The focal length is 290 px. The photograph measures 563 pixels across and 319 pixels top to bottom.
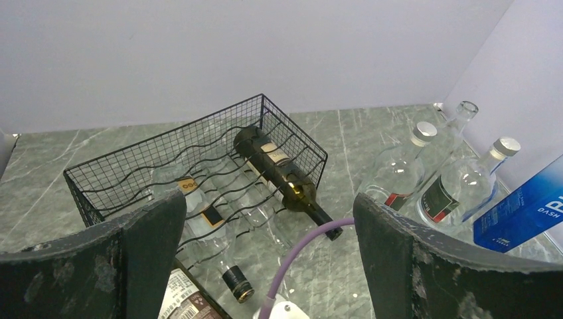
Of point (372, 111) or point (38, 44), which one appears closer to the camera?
point (38, 44)

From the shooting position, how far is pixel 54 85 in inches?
23.01

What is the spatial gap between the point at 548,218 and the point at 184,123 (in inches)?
30.08

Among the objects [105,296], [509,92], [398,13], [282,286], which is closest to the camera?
[105,296]

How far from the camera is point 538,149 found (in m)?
0.677

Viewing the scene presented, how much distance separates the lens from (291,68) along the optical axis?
0.694 metres

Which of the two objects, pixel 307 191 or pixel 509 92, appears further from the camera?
pixel 509 92

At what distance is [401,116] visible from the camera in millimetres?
844

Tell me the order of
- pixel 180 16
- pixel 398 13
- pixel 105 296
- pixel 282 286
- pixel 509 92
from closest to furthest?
pixel 105 296, pixel 282 286, pixel 180 16, pixel 398 13, pixel 509 92

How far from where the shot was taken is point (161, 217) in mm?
116

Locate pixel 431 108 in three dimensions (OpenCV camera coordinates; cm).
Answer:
(47.4, -16.5, 89.3)

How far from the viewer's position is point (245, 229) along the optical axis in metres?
0.555

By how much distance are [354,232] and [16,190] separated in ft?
2.200

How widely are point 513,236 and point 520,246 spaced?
107 mm

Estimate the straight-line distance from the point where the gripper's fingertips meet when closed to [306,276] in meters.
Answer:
0.412

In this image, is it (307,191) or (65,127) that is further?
(65,127)

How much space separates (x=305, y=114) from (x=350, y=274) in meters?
0.438

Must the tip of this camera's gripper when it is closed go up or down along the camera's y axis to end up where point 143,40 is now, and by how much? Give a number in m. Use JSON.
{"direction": "up", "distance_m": 0.257}

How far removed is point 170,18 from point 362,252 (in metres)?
0.576

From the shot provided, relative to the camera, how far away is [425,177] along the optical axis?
565 mm

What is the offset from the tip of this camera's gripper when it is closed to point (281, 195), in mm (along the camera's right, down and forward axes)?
(8, 48, 397)

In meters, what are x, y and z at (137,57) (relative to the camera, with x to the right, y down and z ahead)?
(-0.294, -0.213, 0.585)

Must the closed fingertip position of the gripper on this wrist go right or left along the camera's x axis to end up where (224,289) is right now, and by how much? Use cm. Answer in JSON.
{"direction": "left", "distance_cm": 8.8}

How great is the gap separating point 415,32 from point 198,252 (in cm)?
70.2

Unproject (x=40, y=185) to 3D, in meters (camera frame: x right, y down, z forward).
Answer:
(-0.478, 0.047, 0.563)

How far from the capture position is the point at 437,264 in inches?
2.81

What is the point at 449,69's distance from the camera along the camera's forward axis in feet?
2.692
